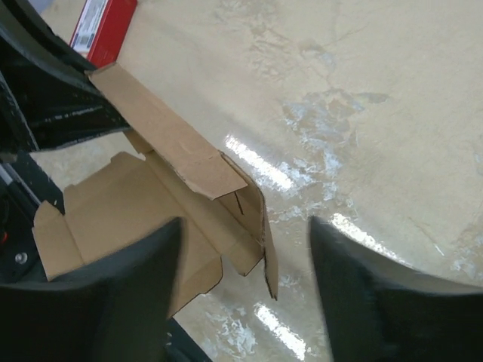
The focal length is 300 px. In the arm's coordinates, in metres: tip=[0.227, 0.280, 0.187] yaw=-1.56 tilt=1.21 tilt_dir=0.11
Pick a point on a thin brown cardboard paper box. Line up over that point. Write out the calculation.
Thin brown cardboard paper box: pixel (106, 207)
Spot straight below the gripper: (264, 236)
Gap right in the image ≈ -0.135 m
Gap up in the image ≈ 0.030 m
Image right, in the arm's axes = (cos(yaw), sin(yaw)) = (cos(-1.56), sin(-1.56)) = (0.011, -1.000)
Image up, in the arm's axes = (-sin(yaw), cos(yaw)) = (1.000, 0.011)
Move = gap right × image right + gap up × image up = -0.135 × (0.011, -1.000) + 0.030 × (1.000, 0.011) = (0.029, 0.135) m
Goal = tip + move = (0.227, 0.280) + (0.029, 0.135) = (0.256, 0.415) m
Length of the move = √(0.029² + 0.135²) = 0.138 m
Lined up before moving (within 0.02 m)? 0.138 ≥ 0.02, so no
